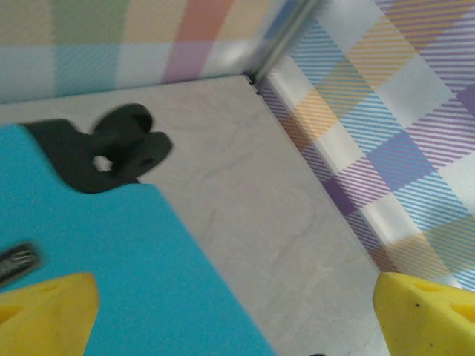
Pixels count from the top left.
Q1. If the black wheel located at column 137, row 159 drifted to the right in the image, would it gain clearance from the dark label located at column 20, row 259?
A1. Yes.

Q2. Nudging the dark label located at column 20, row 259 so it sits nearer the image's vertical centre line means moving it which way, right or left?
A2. Right.

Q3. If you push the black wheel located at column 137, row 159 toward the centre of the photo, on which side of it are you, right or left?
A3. Left.

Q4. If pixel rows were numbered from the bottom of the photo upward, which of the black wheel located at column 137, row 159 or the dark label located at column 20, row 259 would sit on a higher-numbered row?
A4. The black wheel.

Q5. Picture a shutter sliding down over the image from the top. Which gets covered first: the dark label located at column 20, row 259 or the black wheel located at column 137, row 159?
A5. The black wheel.

